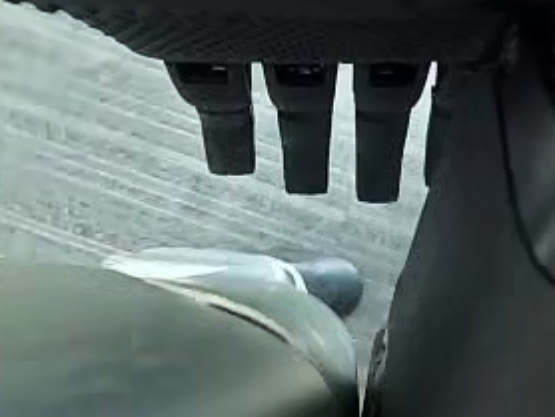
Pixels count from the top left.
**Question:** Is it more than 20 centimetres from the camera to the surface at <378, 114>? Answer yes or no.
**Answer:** No

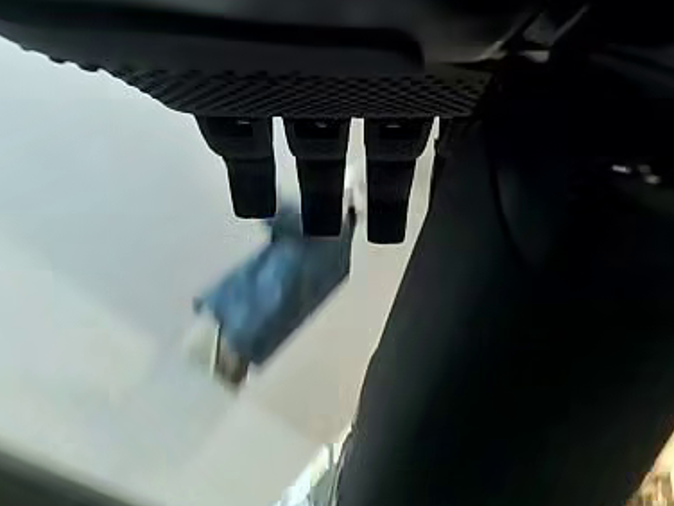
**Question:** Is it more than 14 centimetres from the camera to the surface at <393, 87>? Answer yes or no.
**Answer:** No

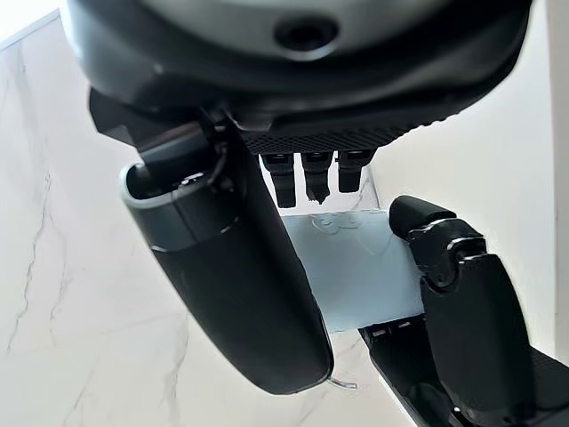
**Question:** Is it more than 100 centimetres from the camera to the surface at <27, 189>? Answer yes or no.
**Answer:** No

